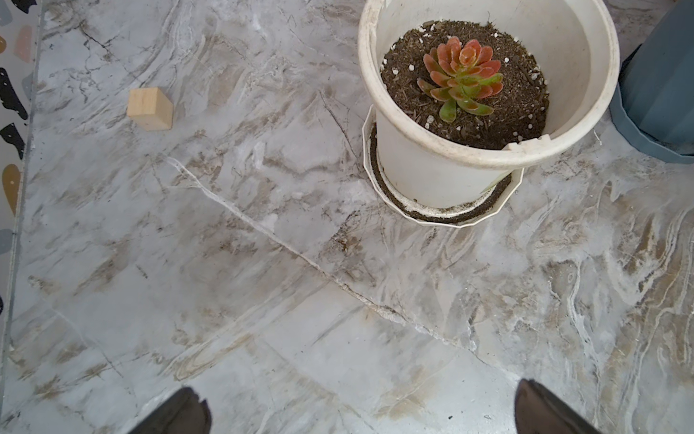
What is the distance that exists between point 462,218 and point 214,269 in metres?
0.249

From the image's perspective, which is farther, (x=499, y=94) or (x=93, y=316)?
(x=93, y=316)

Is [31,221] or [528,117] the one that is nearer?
[528,117]

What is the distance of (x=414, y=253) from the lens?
31.1cm

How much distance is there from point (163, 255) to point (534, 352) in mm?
365

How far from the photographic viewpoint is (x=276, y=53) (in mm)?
379

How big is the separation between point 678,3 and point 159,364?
544mm

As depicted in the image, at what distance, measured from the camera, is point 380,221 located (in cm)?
32.1

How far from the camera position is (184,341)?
0.303 m

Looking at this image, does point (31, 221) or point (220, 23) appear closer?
point (31, 221)

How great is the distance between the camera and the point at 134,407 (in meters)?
0.291

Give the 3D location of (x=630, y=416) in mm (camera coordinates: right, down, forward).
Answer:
(249, 163, 264)

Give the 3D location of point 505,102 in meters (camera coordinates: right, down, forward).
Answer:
(0.126, -0.085, 0.248)

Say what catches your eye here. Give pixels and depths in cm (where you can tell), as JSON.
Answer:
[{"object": "marble tabletop", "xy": [256, 295], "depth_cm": 31.0}, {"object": "white saucer", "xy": [445, 215], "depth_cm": 31.3}, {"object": "white pot", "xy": [429, 160]}, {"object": "wooden block", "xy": [149, 107], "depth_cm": 33.8}]

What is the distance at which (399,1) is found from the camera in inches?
9.20

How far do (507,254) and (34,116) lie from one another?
53.4 cm

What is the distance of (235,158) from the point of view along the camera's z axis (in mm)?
348

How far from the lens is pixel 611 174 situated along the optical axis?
31.9cm
